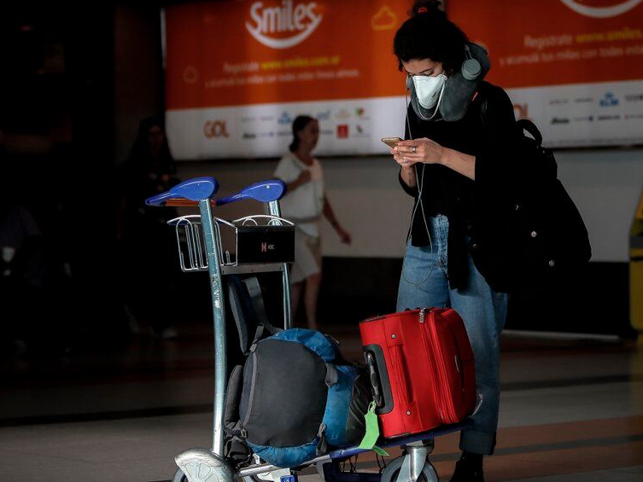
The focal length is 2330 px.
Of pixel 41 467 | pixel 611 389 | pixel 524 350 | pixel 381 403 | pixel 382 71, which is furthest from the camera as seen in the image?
pixel 382 71

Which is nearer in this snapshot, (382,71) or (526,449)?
(526,449)

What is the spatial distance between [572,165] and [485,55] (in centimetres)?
1171

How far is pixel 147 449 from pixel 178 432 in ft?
2.52

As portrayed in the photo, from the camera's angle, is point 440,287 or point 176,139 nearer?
point 440,287

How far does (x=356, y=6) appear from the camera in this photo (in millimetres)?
21731

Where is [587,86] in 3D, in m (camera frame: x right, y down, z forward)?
(2.18, -1.27, 19.14)

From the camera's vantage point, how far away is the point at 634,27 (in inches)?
734

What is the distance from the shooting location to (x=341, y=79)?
72.0ft

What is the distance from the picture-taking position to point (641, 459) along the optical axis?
9.19 metres

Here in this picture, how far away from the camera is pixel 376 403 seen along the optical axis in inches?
286

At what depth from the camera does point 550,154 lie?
7719 millimetres

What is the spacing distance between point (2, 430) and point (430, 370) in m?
3.92

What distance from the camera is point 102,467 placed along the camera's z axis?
8.94 m

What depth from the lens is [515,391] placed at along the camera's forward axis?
13.1m

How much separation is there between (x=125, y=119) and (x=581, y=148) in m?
6.27

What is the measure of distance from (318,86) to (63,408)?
10543mm

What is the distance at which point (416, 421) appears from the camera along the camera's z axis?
7.23m

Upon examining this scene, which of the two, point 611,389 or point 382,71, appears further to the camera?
point 382,71

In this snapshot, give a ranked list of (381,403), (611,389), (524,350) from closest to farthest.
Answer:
(381,403)
(611,389)
(524,350)

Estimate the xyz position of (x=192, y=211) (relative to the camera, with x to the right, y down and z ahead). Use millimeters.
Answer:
(-1370, -309, 24756)

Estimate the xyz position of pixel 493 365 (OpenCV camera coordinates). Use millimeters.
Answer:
(591, 427, 7975)

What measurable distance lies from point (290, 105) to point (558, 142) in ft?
13.0
